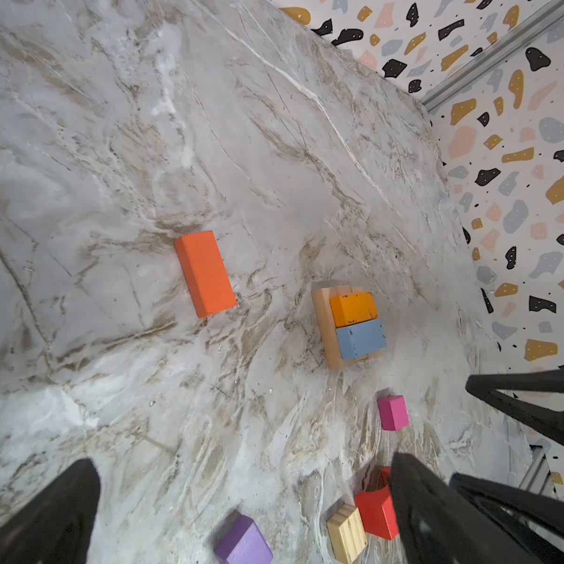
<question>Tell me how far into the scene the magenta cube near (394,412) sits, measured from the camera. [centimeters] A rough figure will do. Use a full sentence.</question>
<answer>The camera is separated from the magenta cube near (394,412) by 35 centimeters.</answer>
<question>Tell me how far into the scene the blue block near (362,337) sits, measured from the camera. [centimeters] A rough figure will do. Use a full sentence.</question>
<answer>The camera is separated from the blue block near (362,337) by 32 centimeters.</answer>
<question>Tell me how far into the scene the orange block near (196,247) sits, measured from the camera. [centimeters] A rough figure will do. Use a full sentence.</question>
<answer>The camera is separated from the orange block near (196,247) by 24 centimeters.</answer>
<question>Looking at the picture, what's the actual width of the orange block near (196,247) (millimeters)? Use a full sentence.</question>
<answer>The span of the orange block near (196,247) from edge to edge is 32 millimeters.</answer>
